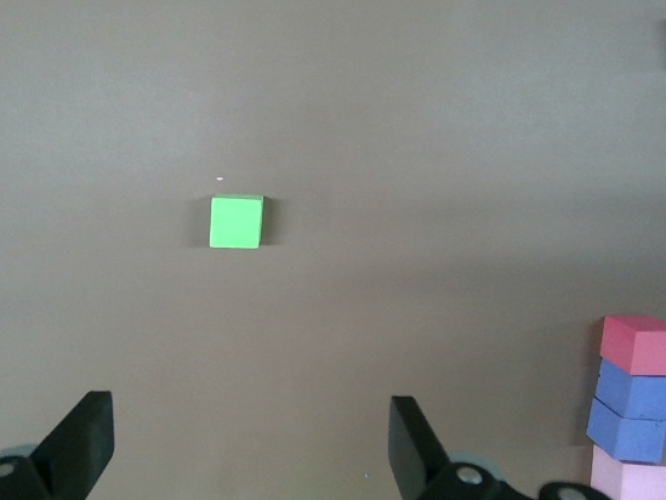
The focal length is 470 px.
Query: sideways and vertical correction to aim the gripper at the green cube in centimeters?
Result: 4.5 centimetres to the left, then 6.1 centimetres up
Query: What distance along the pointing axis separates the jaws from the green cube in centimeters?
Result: approx. 41.0 centimetres
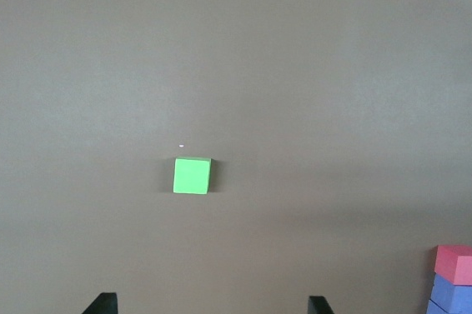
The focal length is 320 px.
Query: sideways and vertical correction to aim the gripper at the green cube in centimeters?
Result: 6.2 centimetres to the left, then 6.1 centimetres up
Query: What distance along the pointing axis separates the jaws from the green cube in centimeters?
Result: approx. 41.2 centimetres
